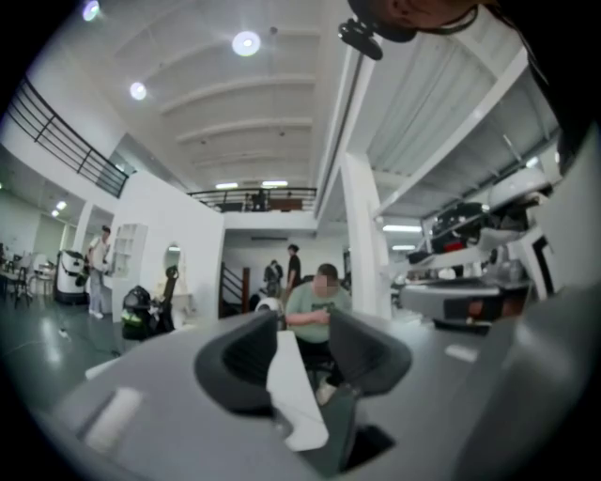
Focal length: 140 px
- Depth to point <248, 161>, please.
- 5.53m.
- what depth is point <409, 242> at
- 4.78m.
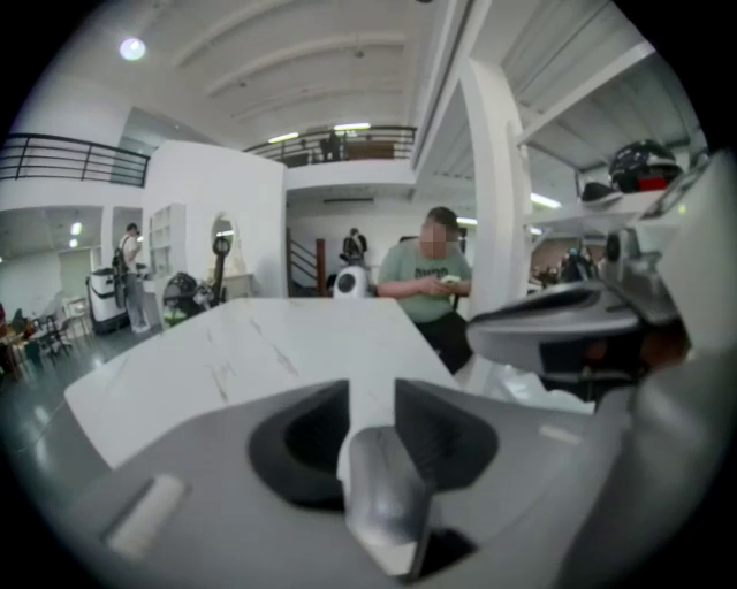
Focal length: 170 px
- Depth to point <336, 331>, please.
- 0.40m.
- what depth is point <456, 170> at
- 2.60m.
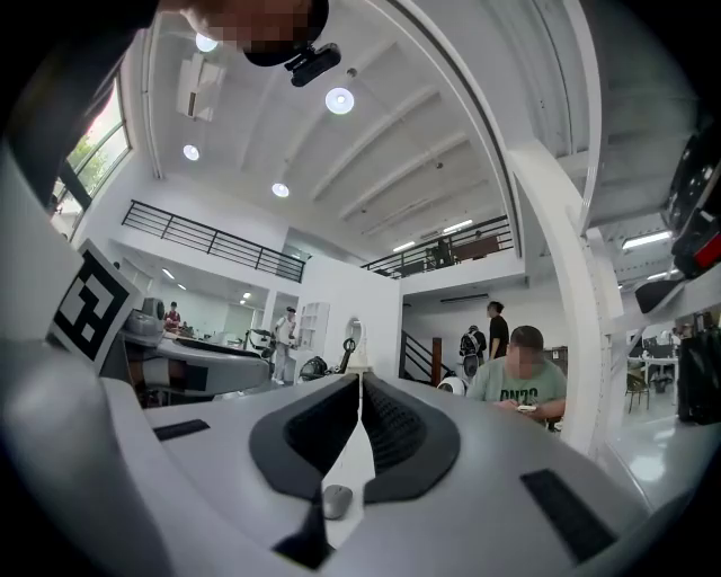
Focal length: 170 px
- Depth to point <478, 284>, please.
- 3.09m.
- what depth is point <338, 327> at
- 3.28m.
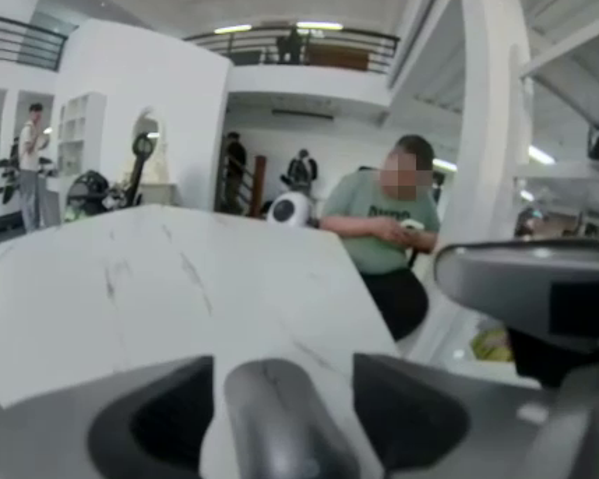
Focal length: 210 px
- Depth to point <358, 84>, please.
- 2.71m.
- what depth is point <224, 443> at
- 0.09m.
